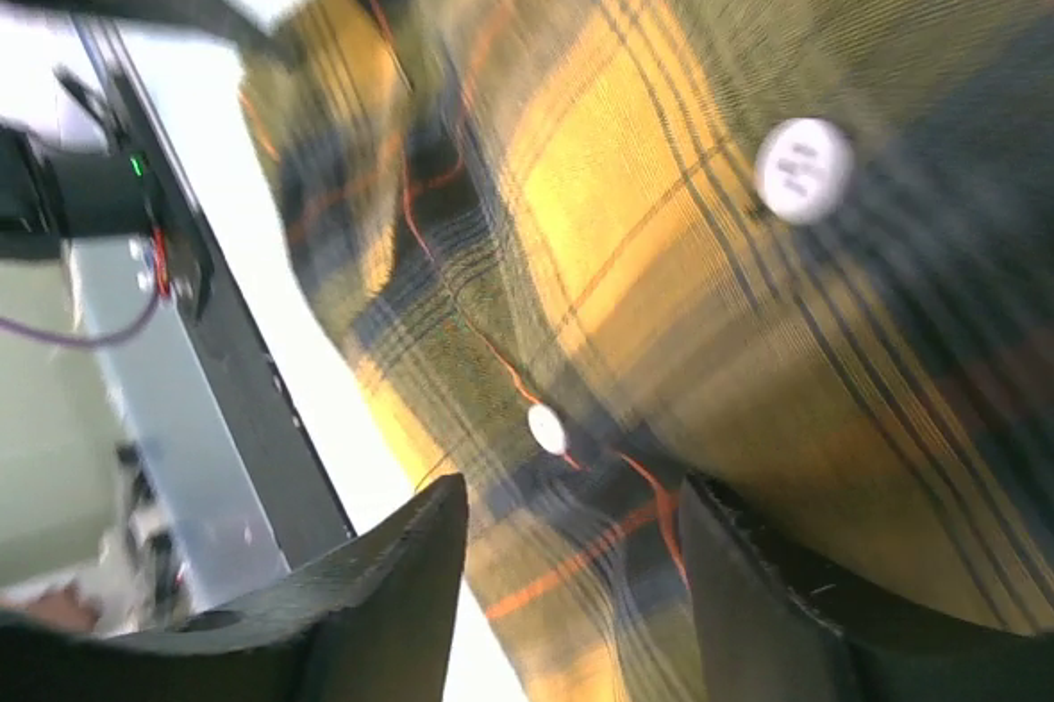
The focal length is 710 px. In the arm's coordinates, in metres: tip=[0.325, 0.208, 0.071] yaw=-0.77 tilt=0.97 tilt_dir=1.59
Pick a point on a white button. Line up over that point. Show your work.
White button: pixel (803, 167)
Going straight down, the gripper lands at: (629, 451)
Gap right in the picture ~ 0.043 m
Gap up in the picture ~ 0.060 m
Picture right, in the arm's axes = (cos(yaw), sin(yaw)) = (cos(-0.77), sin(-0.77)) = (0.718, -0.696)
Picture up, in the arm's axes = (-sin(yaw), cos(yaw)) = (0.696, 0.718)
Move = gap right * picture right + gap up * picture up = 0.043 * (0.718, -0.696) + 0.060 * (0.696, 0.718) = (0.073, 0.013) m
New position = tip + move = (0.325, 0.208) + (0.073, 0.013) = (0.398, 0.221) m
Length of the move = sqrt(0.073**2 + 0.013**2) = 0.074 m
Lined up before moving (within 0.02 m)? 0.074 >= 0.02, so no
